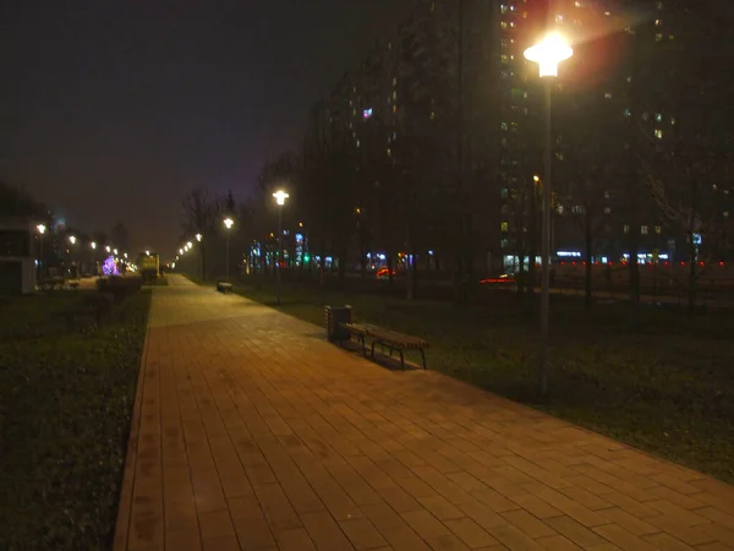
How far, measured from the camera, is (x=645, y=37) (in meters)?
18.4

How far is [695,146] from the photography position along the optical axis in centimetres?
1648

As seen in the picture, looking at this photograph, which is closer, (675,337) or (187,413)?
(187,413)

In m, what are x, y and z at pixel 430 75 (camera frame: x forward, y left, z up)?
(29.62, -2.76, 8.77)

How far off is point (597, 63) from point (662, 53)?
4295 mm

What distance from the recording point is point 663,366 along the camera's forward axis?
12.0 meters

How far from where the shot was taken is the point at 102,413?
814 cm

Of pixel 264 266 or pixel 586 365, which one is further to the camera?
pixel 264 266

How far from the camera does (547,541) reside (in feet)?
14.2

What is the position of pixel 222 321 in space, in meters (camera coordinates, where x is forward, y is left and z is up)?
(20.23, 4.34, -1.37)

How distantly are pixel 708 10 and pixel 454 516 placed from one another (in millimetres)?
15033

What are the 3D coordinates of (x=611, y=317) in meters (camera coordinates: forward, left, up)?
(21.23, -7.67, -1.33)

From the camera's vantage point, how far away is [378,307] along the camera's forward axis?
26.6 meters

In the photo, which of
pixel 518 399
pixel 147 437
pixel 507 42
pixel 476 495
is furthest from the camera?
pixel 507 42

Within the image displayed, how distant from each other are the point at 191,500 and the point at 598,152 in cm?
1952

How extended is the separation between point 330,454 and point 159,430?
2.09m

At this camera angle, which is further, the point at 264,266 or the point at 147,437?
the point at 264,266

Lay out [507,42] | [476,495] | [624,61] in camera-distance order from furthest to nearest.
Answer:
[507,42]
[624,61]
[476,495]

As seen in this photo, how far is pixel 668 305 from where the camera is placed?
88.7 ft

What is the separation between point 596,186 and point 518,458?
58.1 ft

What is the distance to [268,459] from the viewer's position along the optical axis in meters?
6.11

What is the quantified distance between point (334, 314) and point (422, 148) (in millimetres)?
17386

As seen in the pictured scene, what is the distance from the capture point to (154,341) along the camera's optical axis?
15445mm
